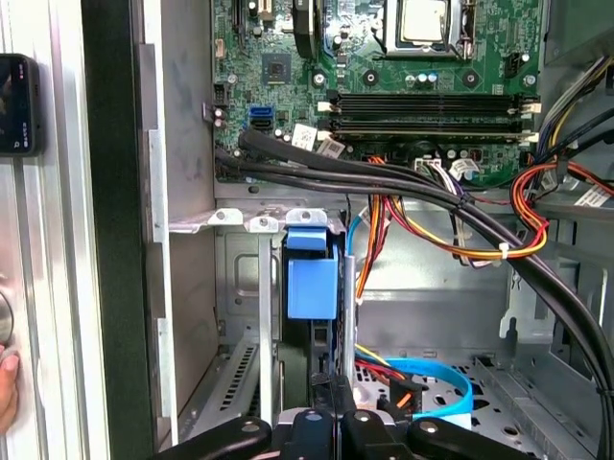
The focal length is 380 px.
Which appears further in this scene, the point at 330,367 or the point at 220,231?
the point at 220,231

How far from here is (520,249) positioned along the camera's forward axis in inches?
8.39

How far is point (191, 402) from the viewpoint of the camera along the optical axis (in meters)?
0.235

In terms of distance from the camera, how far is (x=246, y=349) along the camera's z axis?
0.306 m

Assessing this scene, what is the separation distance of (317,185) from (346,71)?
0.372ft

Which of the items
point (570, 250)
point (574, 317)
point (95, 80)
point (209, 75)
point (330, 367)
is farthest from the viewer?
point (209, 75)

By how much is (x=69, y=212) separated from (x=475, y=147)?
338 millimetres

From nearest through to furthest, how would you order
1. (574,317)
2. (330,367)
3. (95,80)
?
(95,80)
(330,367)
(574,317)

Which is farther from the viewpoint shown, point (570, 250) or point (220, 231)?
point (220, 231)

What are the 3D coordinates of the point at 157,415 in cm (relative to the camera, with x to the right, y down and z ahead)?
(-6.4, 7.7, 16.0)

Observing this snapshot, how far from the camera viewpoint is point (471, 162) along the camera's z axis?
269 mm

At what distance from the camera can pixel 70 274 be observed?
331 mm

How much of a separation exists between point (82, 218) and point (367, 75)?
0.265m

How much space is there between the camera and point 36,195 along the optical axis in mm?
323

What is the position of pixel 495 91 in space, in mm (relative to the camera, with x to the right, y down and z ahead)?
(141, -108, 282)

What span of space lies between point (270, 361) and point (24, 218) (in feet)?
0.935

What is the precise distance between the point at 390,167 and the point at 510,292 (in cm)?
12.0

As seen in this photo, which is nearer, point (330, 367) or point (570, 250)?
point (330, 367)

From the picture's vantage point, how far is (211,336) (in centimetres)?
29.5

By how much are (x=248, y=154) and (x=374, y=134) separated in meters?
0.097

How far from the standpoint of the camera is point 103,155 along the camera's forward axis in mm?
142

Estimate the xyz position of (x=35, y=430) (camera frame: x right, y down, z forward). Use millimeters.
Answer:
(-253, 183, 350)

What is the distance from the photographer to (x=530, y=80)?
0.279 metres
